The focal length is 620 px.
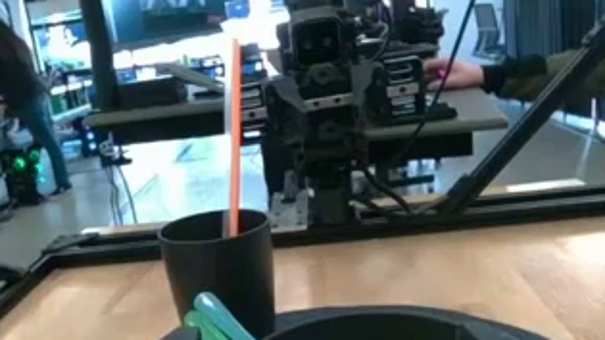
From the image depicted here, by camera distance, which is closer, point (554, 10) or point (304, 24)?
point (304, 24)

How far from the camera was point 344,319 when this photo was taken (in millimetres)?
383

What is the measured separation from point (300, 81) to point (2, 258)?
11.815 feet

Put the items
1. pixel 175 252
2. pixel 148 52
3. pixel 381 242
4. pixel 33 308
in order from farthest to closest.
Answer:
pixel 148 52 > pixel 381 242 > pixel 33 308 > pixel 175 252

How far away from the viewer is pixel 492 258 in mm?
653

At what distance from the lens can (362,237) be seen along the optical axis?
2.486 feet

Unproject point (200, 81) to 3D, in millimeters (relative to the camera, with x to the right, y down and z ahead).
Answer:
(-203, -172, 1240)

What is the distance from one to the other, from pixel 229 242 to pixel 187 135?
0.79m

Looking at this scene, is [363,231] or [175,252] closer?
[175,252]

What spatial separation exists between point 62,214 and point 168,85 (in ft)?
11.83

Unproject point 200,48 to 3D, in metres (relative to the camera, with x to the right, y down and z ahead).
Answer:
(-0.255, -0.297, 1.568)

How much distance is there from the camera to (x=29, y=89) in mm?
4643

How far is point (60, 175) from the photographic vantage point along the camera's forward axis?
4.83 m

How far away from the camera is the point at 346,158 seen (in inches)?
29.78

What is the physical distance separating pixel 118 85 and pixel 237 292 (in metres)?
0.87

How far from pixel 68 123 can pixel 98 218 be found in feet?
4.31

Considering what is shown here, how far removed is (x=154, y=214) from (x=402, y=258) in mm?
2828

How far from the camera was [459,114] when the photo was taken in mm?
1130

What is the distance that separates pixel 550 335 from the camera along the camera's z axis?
1.585 ft

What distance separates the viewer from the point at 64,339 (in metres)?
0.57

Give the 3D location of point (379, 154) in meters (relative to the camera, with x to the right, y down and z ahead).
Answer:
(0.129, -0.024, 1.085)

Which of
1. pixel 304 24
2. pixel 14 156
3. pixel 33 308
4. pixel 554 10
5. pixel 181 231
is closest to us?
pixel 181 231

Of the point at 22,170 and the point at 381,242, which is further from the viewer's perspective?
the point at 22,170
